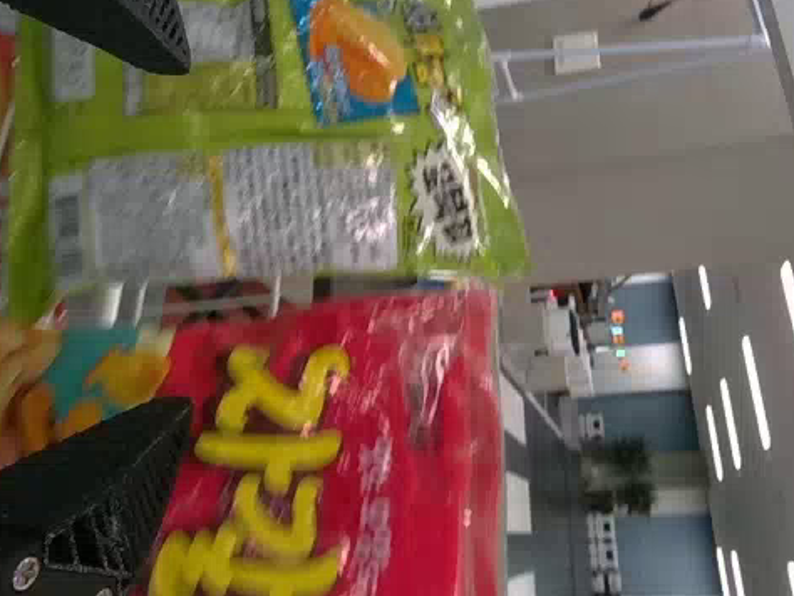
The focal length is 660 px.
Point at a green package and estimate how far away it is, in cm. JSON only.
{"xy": [327, 143], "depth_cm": 28.9}
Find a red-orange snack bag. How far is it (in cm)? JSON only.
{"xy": [334, 513], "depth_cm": 20.9}
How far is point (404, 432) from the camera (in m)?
0.23
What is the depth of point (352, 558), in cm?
20.5
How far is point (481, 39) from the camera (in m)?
0.34
